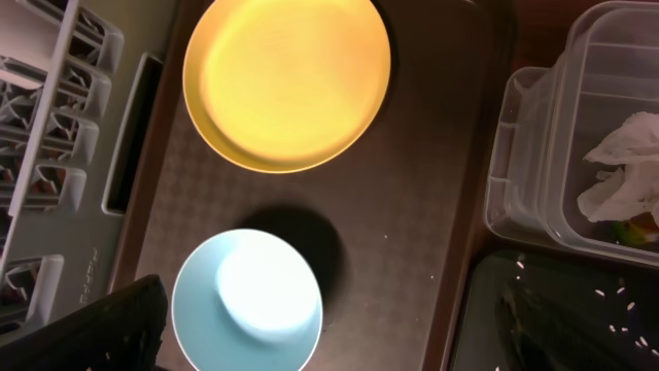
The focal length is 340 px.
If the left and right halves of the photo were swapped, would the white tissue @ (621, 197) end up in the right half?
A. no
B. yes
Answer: A.
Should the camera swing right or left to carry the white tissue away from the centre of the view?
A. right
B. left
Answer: B.
